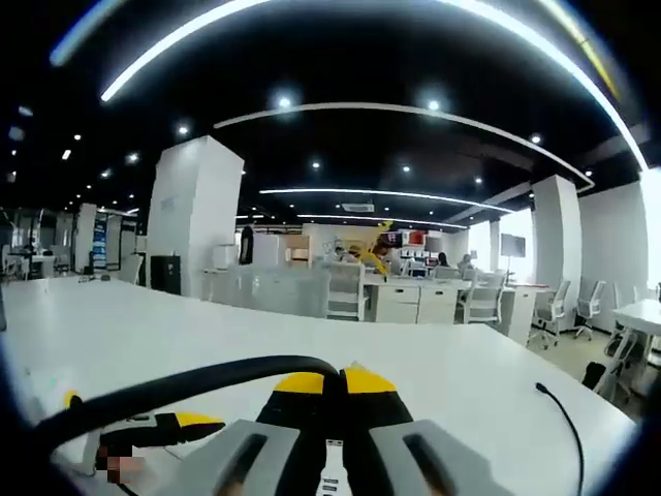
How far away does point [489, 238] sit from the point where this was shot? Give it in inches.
198.7 in

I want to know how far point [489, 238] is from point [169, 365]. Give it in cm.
677.7 cm

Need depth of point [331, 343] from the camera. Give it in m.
0.534 m

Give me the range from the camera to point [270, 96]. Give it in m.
2.015 m

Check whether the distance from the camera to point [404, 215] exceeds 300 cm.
Yes

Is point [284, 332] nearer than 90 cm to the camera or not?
Yes

